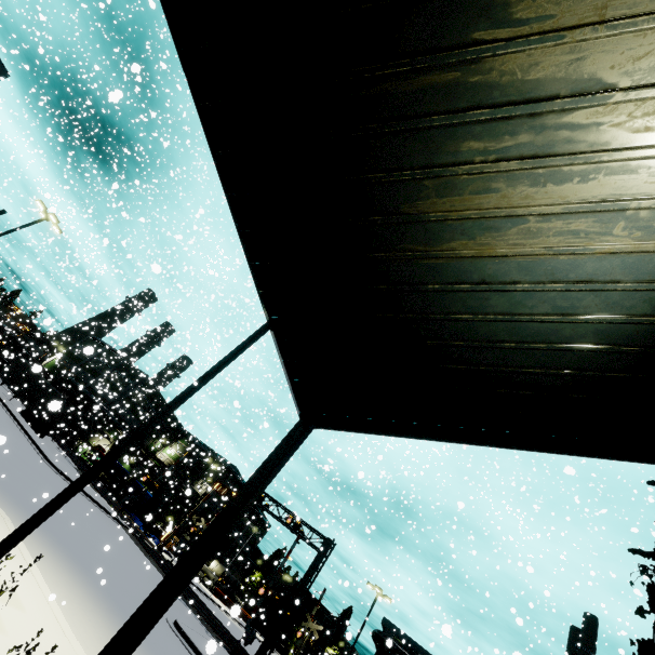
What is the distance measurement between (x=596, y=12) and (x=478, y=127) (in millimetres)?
1047

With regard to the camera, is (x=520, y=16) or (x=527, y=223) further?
(x=527, y=223)

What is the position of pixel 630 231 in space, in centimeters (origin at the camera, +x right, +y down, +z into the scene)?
(314, -99, 353)

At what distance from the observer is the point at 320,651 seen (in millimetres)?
80083

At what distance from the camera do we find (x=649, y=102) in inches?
113

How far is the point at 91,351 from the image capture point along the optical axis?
13.6 feet

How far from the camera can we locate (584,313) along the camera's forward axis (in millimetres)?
4224

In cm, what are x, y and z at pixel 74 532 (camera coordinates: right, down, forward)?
(-1146, 925, 1593)

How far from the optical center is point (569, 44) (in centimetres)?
277

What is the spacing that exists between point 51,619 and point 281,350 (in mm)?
7408

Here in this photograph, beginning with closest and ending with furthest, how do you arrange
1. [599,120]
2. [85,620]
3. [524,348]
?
1. [599,120]
2. [524,348]
3. [85,620]

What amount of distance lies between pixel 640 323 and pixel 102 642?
13553 mm

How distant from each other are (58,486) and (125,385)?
43.2 m

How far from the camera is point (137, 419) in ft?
206

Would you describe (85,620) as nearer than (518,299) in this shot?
No

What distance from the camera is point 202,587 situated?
47804 millimetres

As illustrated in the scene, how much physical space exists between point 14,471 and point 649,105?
22.9 metres

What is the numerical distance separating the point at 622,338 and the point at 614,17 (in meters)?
3.40

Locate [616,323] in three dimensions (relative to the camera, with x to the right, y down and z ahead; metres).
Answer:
(3.55, -0.05, 4.21)

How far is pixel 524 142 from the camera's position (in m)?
3.25

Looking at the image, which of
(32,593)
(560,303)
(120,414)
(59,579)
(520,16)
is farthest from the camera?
(120,414)

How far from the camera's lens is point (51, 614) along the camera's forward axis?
732 cm

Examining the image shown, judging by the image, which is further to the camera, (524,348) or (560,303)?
(524,348)
